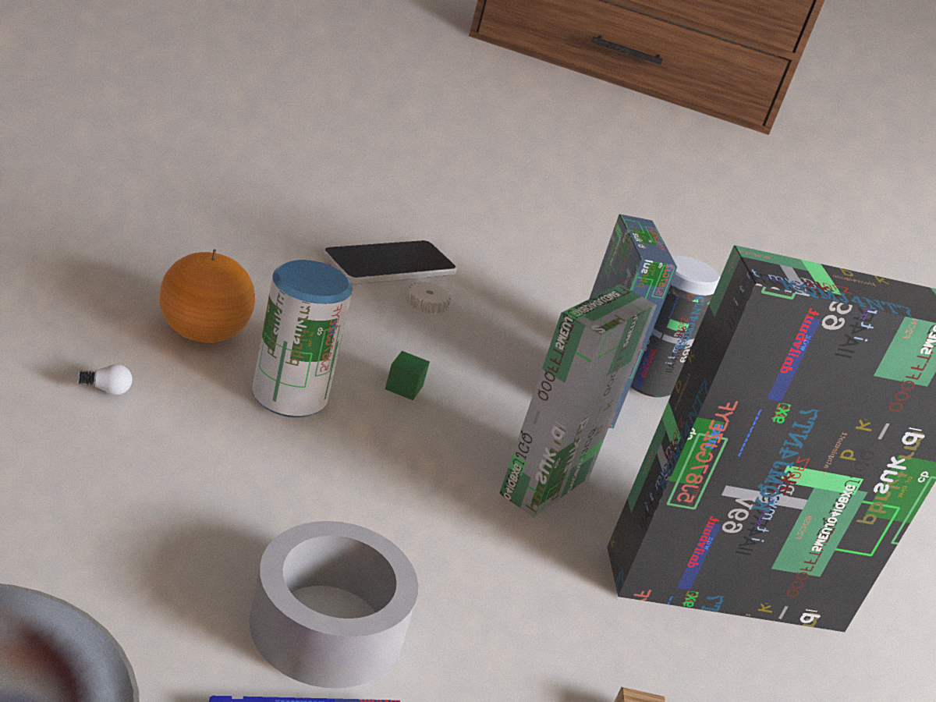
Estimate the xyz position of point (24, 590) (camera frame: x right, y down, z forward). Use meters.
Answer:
(-0.260, 0.140, 0.642)

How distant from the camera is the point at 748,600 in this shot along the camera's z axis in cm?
85.3

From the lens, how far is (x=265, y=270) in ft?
3.73

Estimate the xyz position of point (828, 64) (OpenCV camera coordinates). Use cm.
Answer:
(88.0, -70.0, 266.9)

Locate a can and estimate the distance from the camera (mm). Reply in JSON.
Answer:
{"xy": [301, 338], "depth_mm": 889}

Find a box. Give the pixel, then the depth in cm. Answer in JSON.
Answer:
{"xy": [576, 397], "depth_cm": 84.0}

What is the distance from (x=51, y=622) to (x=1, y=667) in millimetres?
37

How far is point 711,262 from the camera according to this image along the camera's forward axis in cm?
144.8

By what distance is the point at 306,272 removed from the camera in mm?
901

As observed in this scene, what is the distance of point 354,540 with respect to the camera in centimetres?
75.6

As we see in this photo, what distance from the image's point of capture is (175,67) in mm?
1559

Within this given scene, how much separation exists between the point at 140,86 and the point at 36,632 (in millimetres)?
992

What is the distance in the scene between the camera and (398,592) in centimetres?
72.3

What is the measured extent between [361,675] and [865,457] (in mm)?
385

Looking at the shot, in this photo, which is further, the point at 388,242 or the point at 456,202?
the point at 456,202

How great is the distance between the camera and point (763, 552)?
827mm

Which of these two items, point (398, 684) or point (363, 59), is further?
point (363, 59)

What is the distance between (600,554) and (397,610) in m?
0.23
